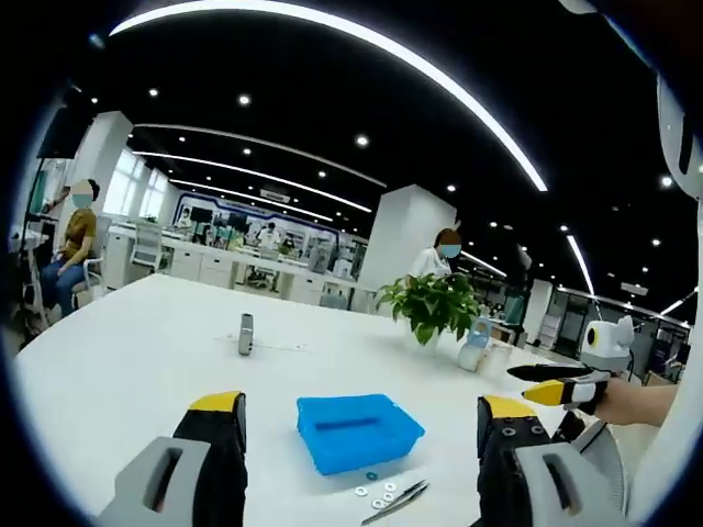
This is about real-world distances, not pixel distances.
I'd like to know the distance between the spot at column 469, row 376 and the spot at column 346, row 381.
around 469 mm

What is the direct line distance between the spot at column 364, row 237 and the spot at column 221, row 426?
around 5425 mm

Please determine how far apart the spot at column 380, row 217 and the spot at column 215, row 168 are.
around 4215 mm

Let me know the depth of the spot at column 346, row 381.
around 505 mm

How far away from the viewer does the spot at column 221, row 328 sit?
around 553 mm

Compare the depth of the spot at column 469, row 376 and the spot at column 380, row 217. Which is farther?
the spot at column 380, row 217

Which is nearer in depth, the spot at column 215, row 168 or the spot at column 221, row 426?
the spot at column 221, row 426

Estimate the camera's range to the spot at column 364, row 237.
around 5367 mm

